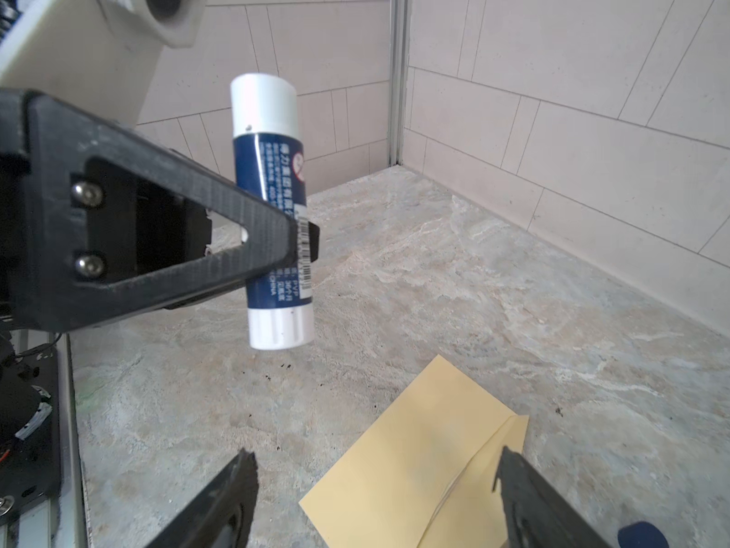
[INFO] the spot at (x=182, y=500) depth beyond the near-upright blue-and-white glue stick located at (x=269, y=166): 17 cm
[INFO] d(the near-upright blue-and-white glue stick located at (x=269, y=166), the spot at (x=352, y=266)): 41 cm
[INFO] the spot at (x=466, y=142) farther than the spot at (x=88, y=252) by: 57 cm
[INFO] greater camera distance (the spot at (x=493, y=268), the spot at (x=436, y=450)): the spot at (x=493, y=268)
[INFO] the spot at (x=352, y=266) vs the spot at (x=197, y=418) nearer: the spot at (x=197, y=418)
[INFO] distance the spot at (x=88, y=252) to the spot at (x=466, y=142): 70 cm
